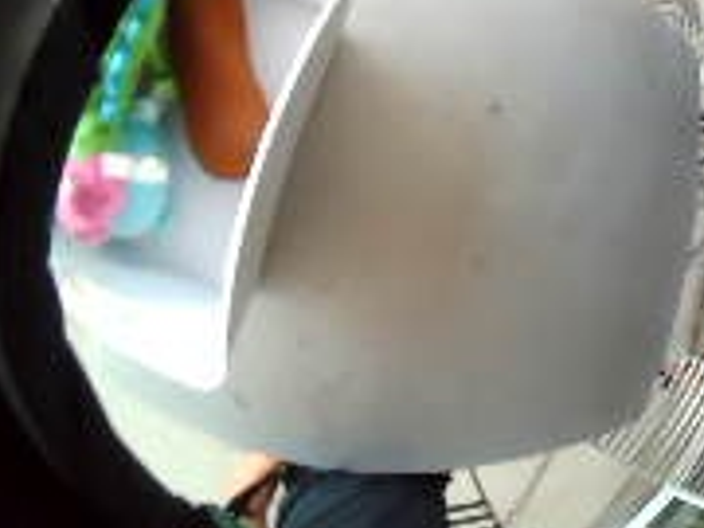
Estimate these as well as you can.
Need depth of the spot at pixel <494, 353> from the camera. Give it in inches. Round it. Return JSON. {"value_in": 15}
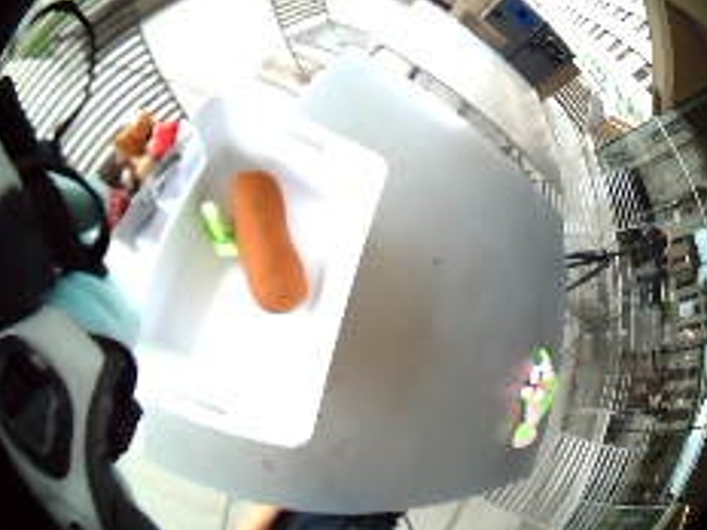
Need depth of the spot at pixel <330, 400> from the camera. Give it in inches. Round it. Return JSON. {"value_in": 14}
